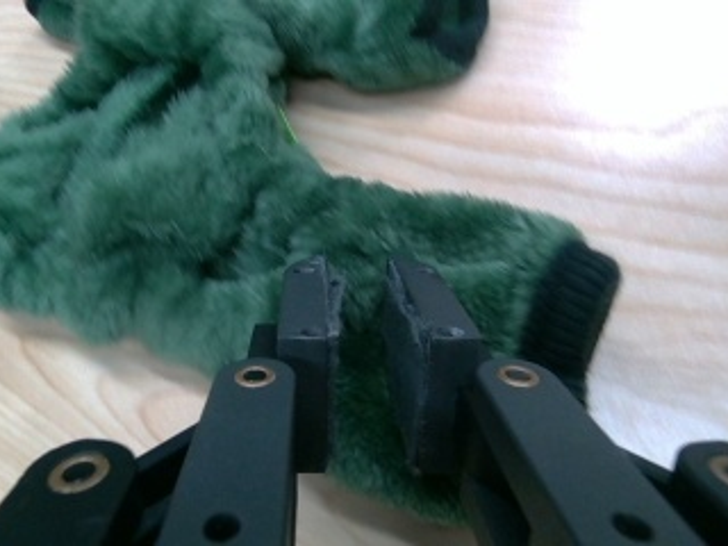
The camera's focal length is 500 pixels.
As the crow flies, the garment seen at (119, 194) to the point at (685, 128) is 146 mm.
As the crow flies, the point at (276, 435) to the point at (349, 189) is 69 mm.
As the crow flies, the point at (519, 105) to the point at (660, 412) is 90 mm.
As the crow flies, the point at (146, 114) to the point at (708, 260) is 157 mm.
Comparing the point at (276, 435) with the garment seen at (119, 194), the object at greater depth is the garment seen at (119, 194).
The point at (708, 260) has a depth from the camera of 121 mm.
Measured from the camera, the point at (660, 412) is 106 mm away.
